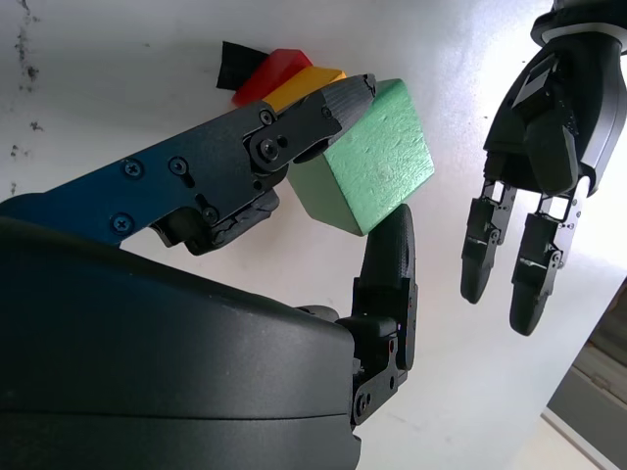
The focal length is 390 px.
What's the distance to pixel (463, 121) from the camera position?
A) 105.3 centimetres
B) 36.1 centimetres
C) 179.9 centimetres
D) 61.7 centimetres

B

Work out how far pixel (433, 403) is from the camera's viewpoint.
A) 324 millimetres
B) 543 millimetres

B

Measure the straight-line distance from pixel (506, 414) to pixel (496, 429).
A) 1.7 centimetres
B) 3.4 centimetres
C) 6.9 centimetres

B

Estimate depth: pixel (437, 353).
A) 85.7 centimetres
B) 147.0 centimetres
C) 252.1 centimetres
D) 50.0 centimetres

D

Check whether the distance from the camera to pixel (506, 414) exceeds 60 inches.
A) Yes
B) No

B

